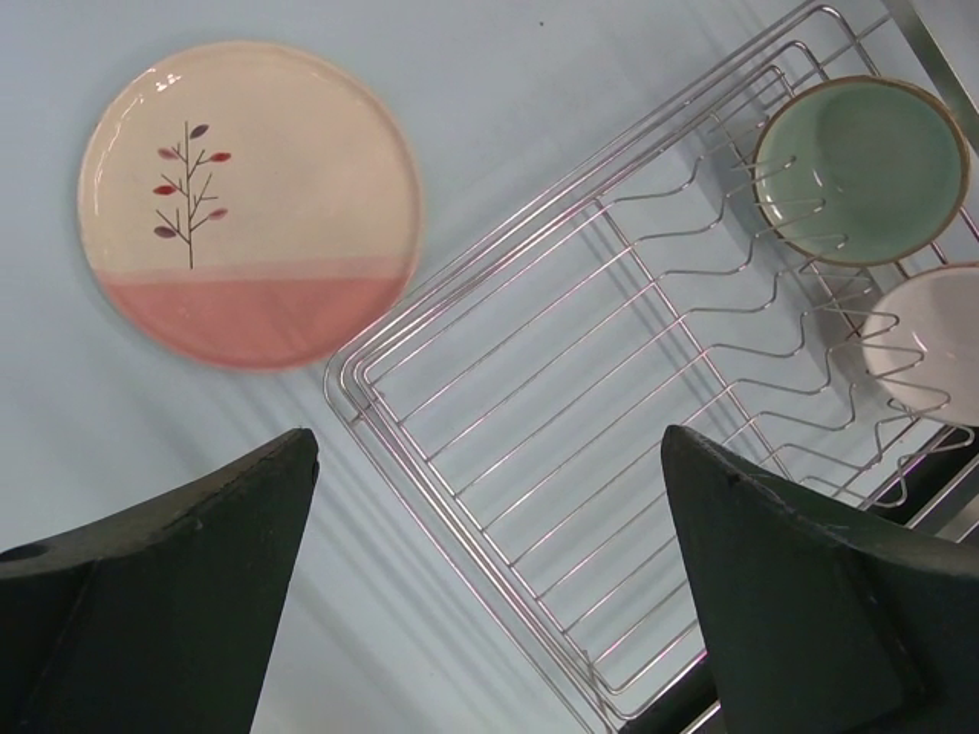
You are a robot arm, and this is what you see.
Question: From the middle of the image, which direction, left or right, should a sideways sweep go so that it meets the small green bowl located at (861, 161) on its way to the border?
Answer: right

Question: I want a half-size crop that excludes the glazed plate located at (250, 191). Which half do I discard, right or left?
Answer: left

